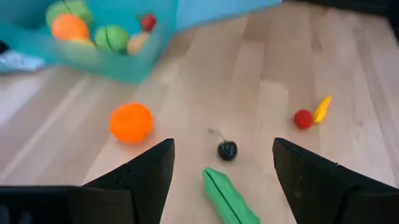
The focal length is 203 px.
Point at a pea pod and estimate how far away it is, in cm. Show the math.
Pixel: (230, 196)
Edges: (215, 208), (238, 191)
Size in pixels = sqrt((238 - 215)^2 + (208 - 191)^2) = 29 px
Actual size ≈ 3.0 cm
Depth = focal length * actual size / size in pixels = 203 * 3.0 / 29 = 21.0 cm
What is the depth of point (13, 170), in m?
0.230
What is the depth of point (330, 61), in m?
0.382
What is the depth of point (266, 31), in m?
0.420
